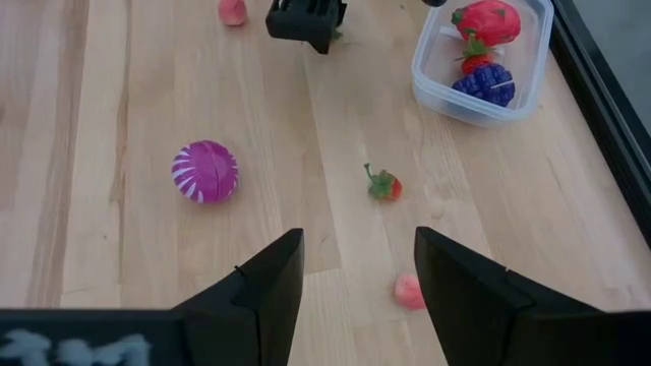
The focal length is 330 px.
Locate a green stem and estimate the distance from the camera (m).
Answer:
(383,185), 0.307 m

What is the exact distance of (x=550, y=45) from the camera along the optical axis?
392 mm

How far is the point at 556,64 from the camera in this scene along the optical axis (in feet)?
1.27

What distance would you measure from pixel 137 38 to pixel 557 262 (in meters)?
0.49

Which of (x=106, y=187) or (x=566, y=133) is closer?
(x=106, y=187)

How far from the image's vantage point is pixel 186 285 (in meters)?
0.28

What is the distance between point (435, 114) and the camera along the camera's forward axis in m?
0.35

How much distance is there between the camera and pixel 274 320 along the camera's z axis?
0.07 meters

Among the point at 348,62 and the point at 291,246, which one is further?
the point at 348,62

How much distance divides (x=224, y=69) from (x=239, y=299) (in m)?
0.34

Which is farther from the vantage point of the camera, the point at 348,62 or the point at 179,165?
the point at 348,62

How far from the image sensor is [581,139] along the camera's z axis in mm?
353

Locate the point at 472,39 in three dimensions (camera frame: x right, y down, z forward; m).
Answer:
(0.159, -0.161, 0.358)

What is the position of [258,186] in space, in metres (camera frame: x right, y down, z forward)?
(-0.065, 0.001, 0.312)

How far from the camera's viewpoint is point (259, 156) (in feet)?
1.06

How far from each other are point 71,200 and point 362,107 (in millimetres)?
292

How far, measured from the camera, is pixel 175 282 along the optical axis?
10.93 inches

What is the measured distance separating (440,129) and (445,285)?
291 millimetres
